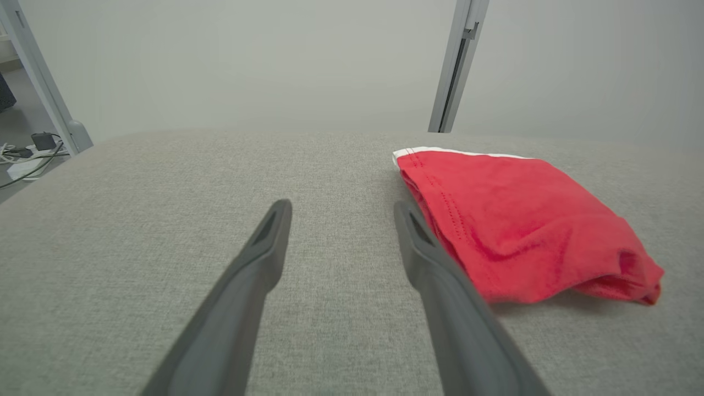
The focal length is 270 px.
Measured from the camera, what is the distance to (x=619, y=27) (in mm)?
572

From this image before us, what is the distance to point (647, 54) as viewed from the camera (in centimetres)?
59.6

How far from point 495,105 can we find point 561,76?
0.523 feet

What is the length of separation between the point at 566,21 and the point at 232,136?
2.406 feet

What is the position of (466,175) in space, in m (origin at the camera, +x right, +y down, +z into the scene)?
(0.091, -0.010, 0.217)

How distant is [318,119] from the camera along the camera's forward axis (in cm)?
71.5

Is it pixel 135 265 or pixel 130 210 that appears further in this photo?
pixel 130 210

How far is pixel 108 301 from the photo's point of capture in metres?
0.168

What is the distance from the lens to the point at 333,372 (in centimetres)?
14.2

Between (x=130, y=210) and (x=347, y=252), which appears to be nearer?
(x=347, y=252)

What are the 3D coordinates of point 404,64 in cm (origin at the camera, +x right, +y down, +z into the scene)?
(12.3, -29.3, 63.6)

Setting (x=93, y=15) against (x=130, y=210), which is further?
(x=93, y=15)

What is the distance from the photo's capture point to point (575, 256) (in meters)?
0.160

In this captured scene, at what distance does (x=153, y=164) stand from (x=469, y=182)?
338mm

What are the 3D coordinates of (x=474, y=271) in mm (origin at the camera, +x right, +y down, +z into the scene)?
(72, 49, 157)

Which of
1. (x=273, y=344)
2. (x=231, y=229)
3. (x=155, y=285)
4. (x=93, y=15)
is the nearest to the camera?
(x=273, y=344)

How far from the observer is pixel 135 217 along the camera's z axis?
0.232 metres

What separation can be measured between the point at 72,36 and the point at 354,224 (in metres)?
0.859

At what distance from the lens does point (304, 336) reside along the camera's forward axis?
155 millimetres

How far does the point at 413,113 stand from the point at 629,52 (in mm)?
516

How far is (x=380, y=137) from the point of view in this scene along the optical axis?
400 millimetres

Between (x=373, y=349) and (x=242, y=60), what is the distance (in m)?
0.679

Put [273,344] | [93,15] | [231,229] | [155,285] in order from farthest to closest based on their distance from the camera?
[93,15] → [231,229] → [155,285] → [273,344]
